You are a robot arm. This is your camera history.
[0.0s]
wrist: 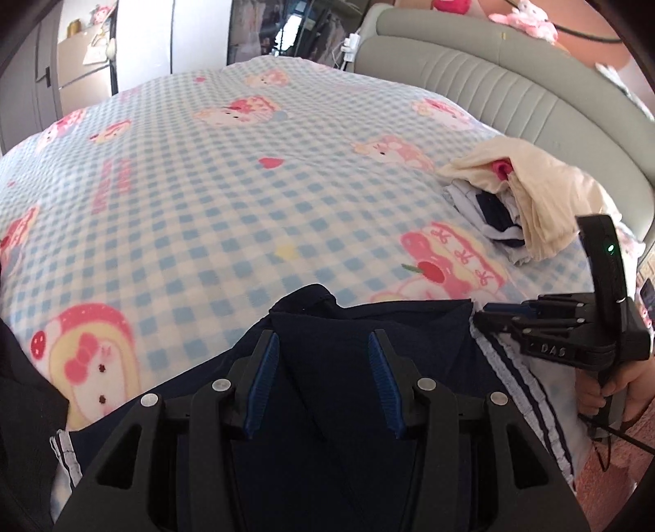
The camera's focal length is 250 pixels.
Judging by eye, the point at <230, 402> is 7.0cm from the camera.
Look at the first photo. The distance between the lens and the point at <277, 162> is 32.6cm.
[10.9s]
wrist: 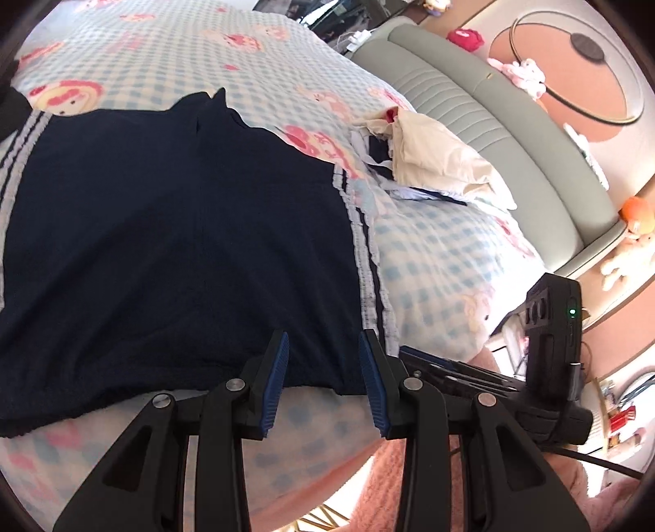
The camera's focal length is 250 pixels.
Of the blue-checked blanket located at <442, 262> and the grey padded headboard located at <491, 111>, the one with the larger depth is the grey padded headboard.
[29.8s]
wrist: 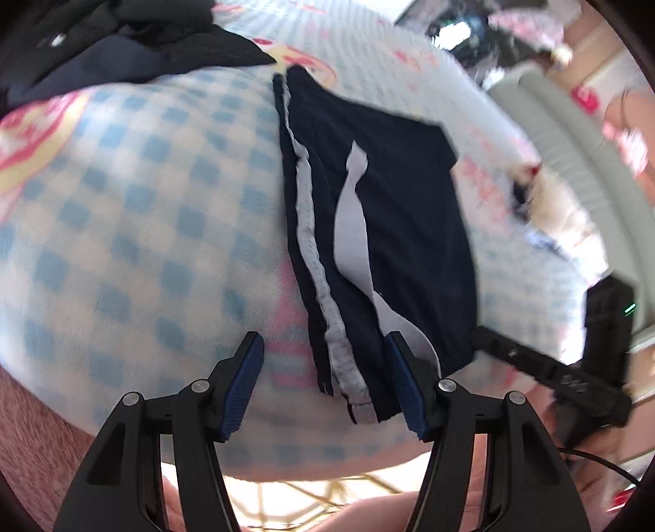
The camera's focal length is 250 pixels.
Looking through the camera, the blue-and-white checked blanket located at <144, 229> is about 11.4cm away.
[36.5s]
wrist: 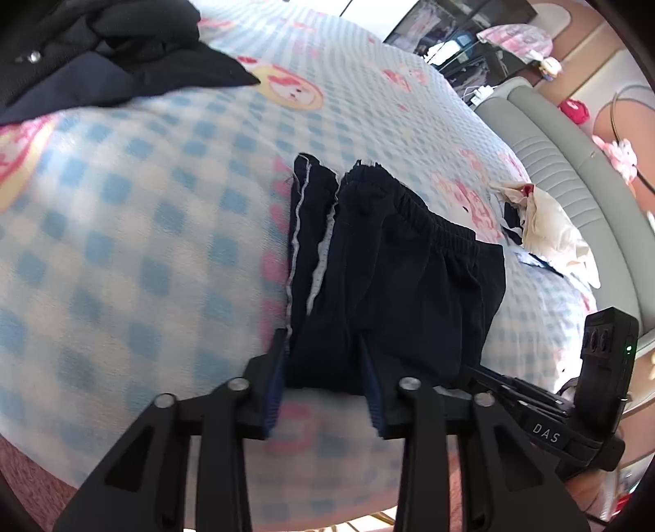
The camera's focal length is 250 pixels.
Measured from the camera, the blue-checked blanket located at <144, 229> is 9.0cm away.
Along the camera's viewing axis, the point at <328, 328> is 10.2cm out.
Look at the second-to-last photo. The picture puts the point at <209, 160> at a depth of 14.8cm.
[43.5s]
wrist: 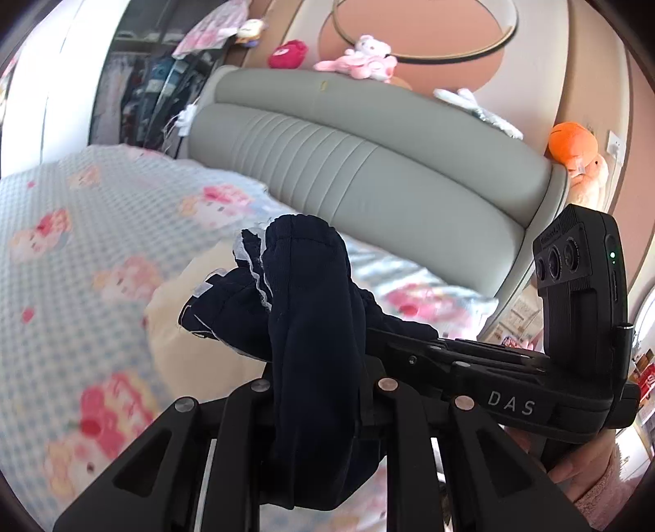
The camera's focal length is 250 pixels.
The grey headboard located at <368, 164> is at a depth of 63.4cm.
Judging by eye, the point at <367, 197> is 63.0cm from the camera.
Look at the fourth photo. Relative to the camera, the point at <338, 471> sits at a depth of 9.9cm.
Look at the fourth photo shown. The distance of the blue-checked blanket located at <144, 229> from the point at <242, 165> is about 7.2cm.
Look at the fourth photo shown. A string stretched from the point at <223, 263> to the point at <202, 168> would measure 5.7cm.
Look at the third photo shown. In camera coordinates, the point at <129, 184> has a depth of 11.1cm.
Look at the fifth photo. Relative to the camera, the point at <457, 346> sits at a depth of 14.1cm.
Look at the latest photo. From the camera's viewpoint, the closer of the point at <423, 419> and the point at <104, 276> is the point at <423, 419>.
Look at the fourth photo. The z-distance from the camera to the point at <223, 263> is 10.8cm.
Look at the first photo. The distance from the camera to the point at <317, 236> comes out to 23.7cm.
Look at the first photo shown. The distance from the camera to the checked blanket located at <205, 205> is 24.8cm.
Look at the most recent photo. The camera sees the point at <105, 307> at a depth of 30.5cm.
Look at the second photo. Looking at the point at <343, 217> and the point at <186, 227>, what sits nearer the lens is the point at <186, 227>.
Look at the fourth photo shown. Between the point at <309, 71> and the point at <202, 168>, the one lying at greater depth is the point at <309, 71>.
